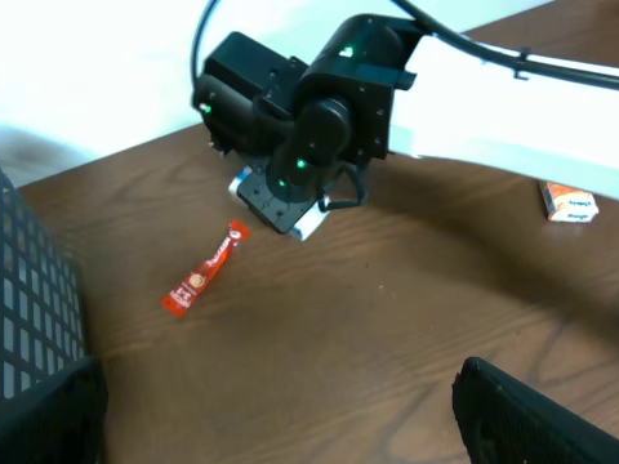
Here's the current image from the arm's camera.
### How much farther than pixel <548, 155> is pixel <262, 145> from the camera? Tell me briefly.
Estimated 9.5 centimetres.

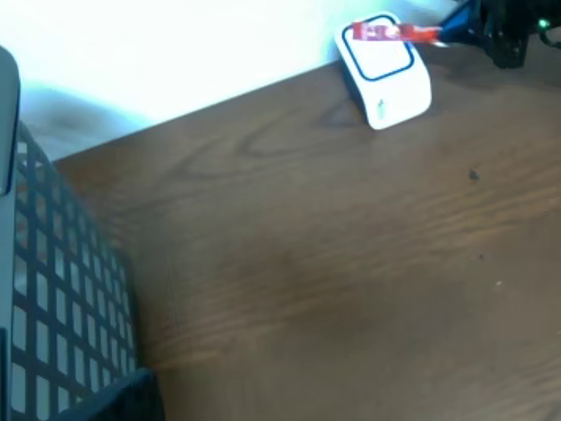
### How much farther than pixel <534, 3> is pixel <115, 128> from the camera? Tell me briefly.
Estimated 29.3 centimetres.

